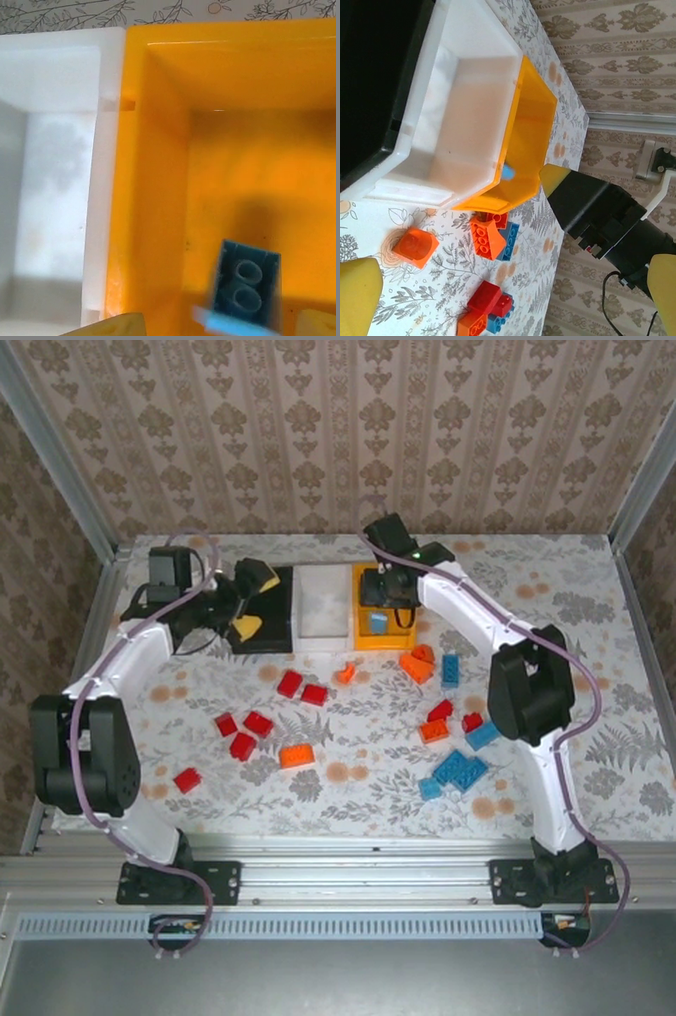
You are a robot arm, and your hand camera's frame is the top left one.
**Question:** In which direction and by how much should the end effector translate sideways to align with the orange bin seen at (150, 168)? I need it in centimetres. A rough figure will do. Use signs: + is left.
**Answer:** 3

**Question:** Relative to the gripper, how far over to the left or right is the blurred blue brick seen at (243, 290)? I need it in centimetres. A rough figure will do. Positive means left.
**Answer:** -1

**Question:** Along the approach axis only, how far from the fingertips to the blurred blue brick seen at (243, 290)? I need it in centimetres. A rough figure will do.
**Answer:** 5

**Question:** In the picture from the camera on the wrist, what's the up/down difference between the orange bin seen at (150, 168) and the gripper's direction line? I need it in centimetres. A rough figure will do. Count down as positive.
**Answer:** -2

